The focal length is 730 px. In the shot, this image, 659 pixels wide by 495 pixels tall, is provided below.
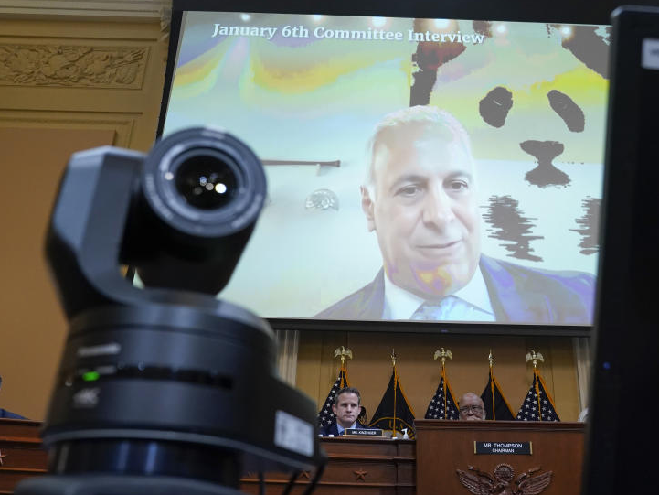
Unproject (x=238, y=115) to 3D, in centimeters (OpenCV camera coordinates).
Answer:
(-62, -90, 506)

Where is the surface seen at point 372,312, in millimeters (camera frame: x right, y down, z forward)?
(270, 406, 4565)

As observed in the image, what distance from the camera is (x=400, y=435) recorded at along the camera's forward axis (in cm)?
419

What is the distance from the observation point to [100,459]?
535 millimetres

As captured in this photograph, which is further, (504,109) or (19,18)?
(19,18)

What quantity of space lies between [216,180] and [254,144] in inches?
170

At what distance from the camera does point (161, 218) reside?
0.63 metres

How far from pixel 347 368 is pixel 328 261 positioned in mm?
762

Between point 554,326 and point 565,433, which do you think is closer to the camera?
point 565,433

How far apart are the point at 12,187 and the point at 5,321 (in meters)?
1.04

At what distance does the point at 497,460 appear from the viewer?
2.91 m

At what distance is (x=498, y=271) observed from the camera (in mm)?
4585

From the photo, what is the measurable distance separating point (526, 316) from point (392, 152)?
138cm

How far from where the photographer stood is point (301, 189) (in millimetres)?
4865

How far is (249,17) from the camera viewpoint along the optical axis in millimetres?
5362

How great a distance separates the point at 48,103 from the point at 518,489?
15.4ft

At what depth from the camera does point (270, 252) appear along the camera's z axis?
15.6ft

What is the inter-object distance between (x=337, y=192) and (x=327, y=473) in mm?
2274

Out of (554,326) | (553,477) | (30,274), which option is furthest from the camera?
(30,274)

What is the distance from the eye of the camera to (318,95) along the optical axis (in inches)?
201

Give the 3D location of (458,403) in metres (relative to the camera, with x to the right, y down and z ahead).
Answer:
(0.85, 1.02, 4.77)

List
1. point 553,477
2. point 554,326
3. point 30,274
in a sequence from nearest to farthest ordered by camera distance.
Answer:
point 553,477 < point 554,326 < point 30,274

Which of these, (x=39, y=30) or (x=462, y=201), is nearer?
(x=462, y=201)
